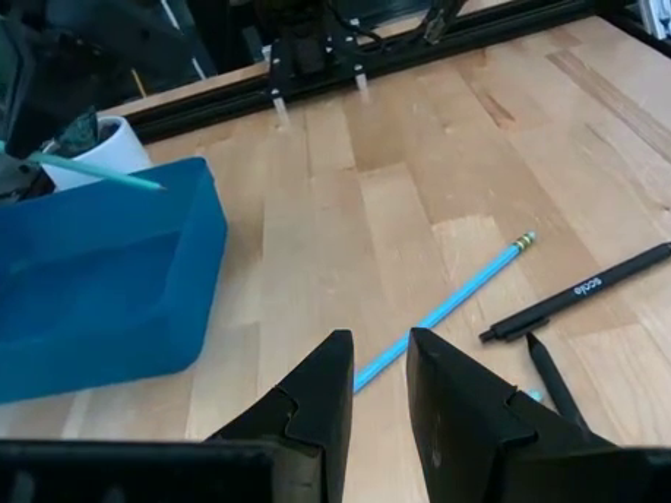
Q1. If this image were projected onto a see-through screen, is the blue tray @ (53, 301) on the left or right for viewers on the projector's side?
A1. Left.

Q2. To move the blue tray @ (53, 301) away from the middle of the image, do I slide it right or left?
A2. Left.

